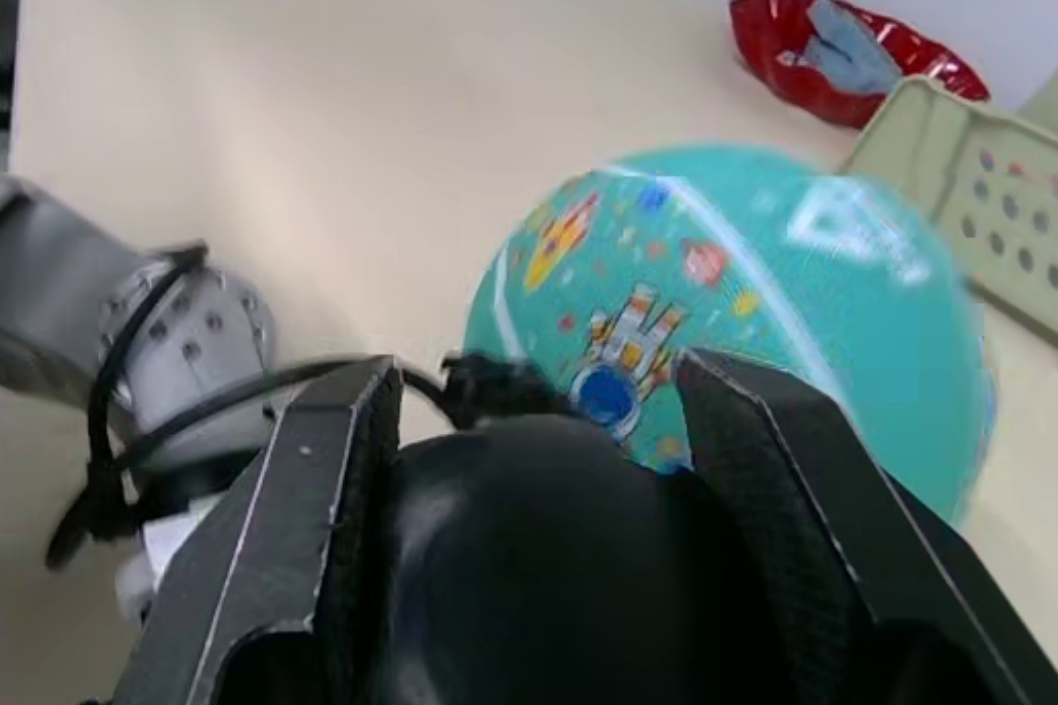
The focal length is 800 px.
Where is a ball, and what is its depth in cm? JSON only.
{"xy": [726, 249], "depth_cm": 21.2}
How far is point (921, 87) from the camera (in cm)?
47.5
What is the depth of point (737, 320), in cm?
20.3
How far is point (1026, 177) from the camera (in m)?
0.44
